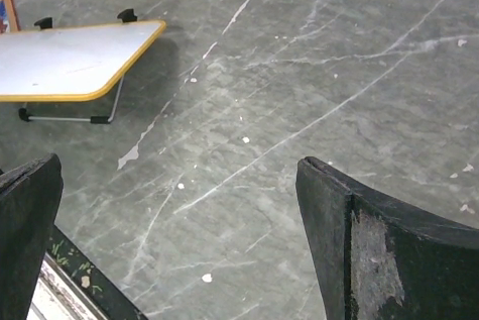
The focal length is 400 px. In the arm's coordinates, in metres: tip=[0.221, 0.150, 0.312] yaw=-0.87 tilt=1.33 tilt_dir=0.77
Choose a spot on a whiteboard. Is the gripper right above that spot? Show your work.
Whiteboard: pixel (35, 66)
Spot straight below the gripper: (276, 247)
Error right in the image ≈ -0.258 m
Error up in the image ≈ 0.205 m
Image right, in the arm's axes = (cos(yaw), sin(yaw)) = (cos(-0.87), sin(-0.87)) = (0.645, -0.764)
Image up, in the arm's axes = (-sin(yaw), cos(yaw)) = (0.764, 0.645)
Move = error right × image right + error up × image up = -0.258 × (0.645, -0.764) + 0.205 × (0.764, 0.645) = (-0.010, 0.329) m
New position = tip + move = (0.221, 0.150) + (-0.010, 0.329) = (0.211, 0.479) m
Length of the move = √((-0.010)² + 0.329²) = 0.329 m
Lined up (within 0.02 m)? 0.329 ≥ 0.02, so no
